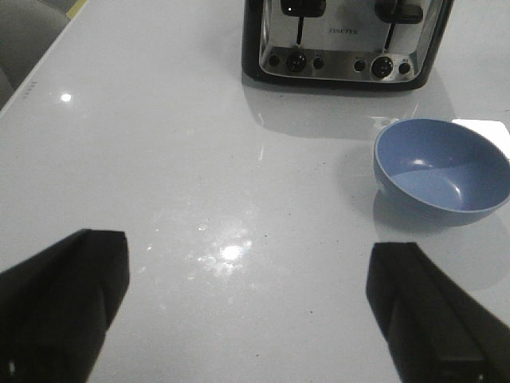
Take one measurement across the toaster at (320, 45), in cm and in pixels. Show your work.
Actual size ≈ 25.6 cm
Edge pixels: (242, 45), (438, 45)
Size in pixels = 438 - 242 = 196 px
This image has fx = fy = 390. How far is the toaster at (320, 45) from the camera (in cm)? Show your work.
Distance = focal length × actual size / size in pixels = 390 × 25.6 / 196 = 50.9 cm
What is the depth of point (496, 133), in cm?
51.8
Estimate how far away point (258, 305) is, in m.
0.346
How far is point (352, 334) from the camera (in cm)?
33.1
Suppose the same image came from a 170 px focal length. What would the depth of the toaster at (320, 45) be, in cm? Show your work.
Distance = focal length × actual size / size in pixels = 170 × 25.6 / 196 = 22.2 cm
